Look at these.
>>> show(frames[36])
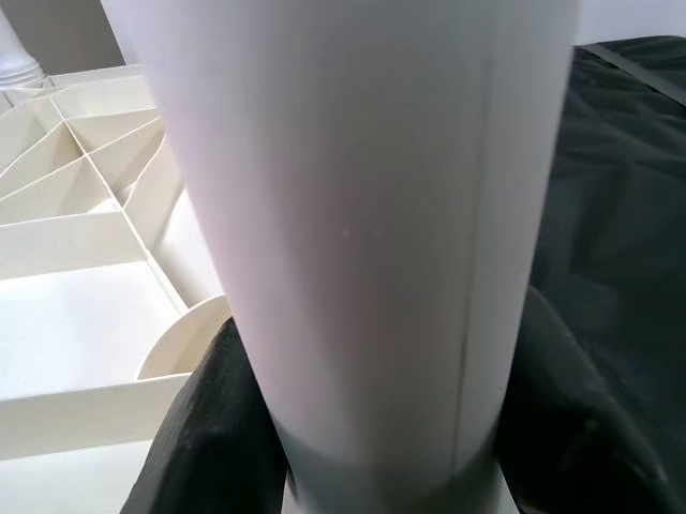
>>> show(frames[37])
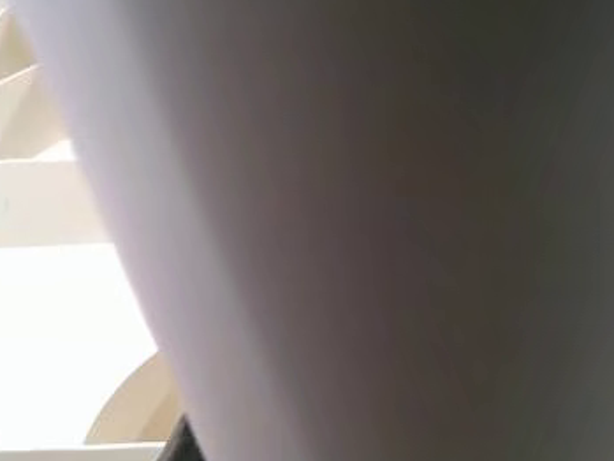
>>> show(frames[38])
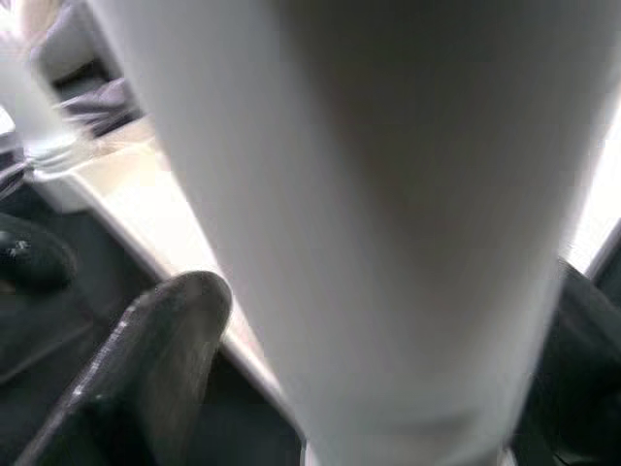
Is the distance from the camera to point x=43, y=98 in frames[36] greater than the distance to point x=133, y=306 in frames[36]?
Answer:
yes
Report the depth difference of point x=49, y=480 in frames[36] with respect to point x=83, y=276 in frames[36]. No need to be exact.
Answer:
roughly -9 cm
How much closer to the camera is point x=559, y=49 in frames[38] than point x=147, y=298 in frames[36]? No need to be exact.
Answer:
17 cm
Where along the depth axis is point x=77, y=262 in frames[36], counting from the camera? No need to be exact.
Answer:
roughly 23 cm
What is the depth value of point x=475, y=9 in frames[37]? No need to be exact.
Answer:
roughly 4 cm
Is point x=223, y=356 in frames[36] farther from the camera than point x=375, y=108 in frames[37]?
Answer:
yes
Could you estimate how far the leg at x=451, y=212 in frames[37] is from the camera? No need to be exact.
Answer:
roughly 4 cm
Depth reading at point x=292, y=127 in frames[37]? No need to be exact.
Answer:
roughly 4 cm
